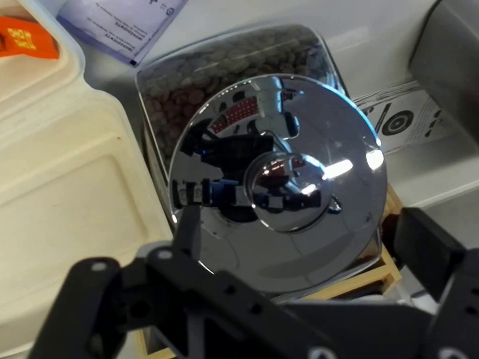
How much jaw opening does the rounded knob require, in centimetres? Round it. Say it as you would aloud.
five centimetres

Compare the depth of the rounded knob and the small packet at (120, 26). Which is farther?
the small packet

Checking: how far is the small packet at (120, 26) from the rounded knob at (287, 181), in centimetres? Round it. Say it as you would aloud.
seventeen centimetres

